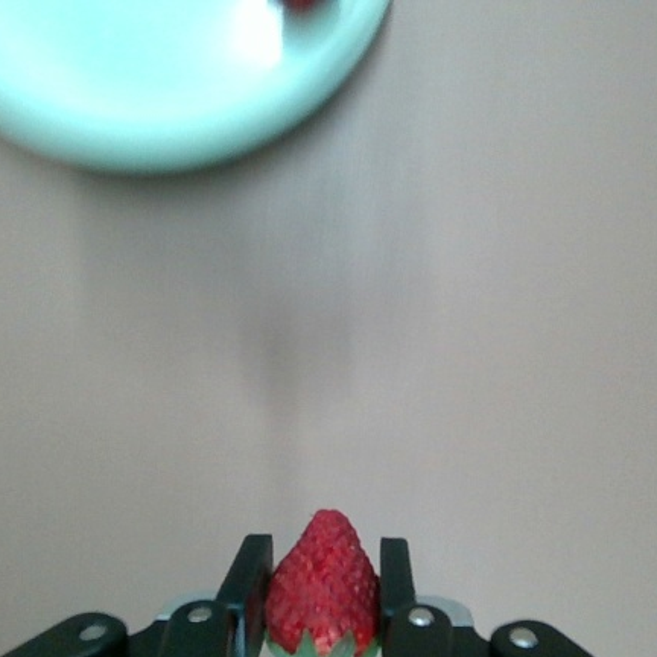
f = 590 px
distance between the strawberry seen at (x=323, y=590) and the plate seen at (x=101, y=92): 0.21 m.
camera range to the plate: 0.23 m.
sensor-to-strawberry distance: 0.13 m.
